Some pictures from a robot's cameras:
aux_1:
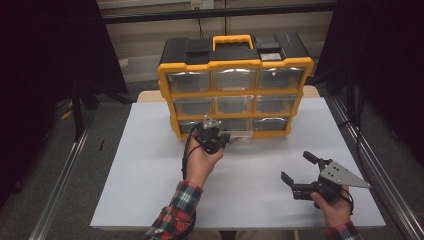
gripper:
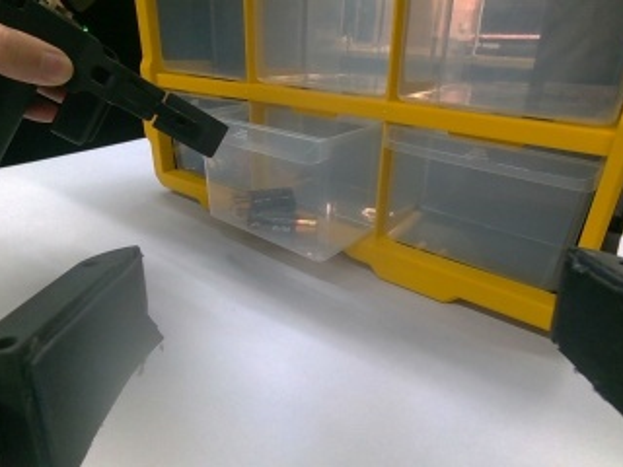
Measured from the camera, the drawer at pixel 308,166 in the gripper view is 9.4 inches away.
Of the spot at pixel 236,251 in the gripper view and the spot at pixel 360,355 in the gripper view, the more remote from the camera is the spot at pixel 236,251 in the gripper view.
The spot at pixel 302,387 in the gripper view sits 8.2 inches from the camera.
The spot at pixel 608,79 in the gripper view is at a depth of 7.4 inches.
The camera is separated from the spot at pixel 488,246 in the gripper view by 10.0 inches.
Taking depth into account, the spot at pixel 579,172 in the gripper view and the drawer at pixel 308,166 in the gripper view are 5.3 inches apart.
